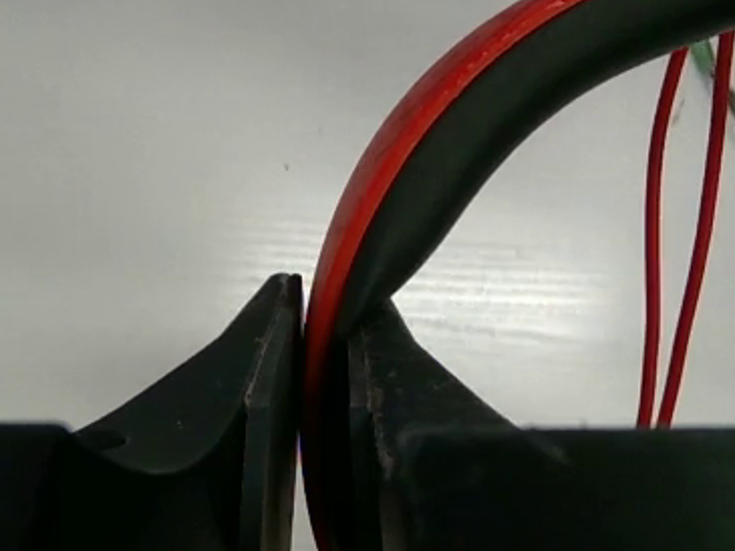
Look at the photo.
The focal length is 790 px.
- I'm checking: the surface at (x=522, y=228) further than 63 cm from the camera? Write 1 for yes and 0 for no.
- 0
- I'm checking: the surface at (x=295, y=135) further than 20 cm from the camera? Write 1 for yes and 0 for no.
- 1
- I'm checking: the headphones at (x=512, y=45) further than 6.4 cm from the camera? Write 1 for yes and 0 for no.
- 1
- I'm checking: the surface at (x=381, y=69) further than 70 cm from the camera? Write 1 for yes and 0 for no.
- 0
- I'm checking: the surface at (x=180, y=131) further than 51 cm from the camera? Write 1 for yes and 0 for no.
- 0
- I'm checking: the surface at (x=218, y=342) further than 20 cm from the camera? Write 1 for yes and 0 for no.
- 0
